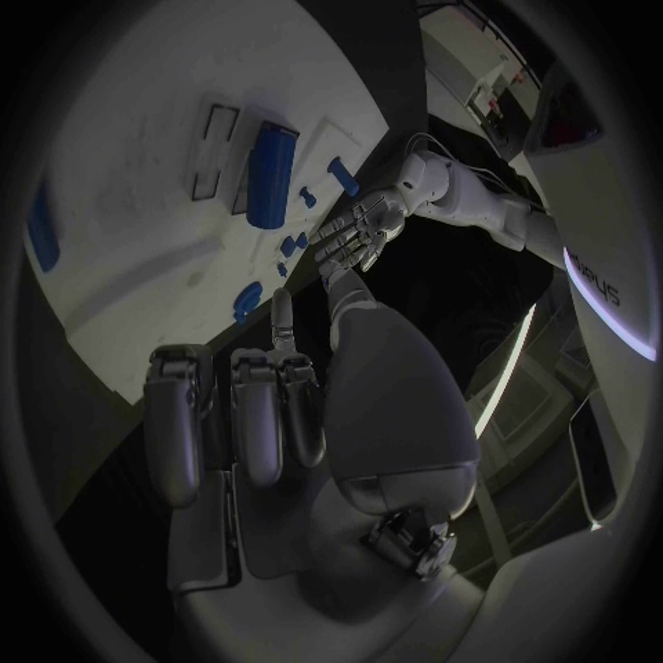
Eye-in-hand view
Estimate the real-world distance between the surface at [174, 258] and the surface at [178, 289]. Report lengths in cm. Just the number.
4.0

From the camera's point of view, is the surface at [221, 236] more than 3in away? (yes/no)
yes

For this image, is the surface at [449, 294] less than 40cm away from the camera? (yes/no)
no

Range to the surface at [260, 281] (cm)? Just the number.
34.7

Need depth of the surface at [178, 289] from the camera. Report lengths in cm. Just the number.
15.4

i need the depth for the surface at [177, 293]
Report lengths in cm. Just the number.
15.6

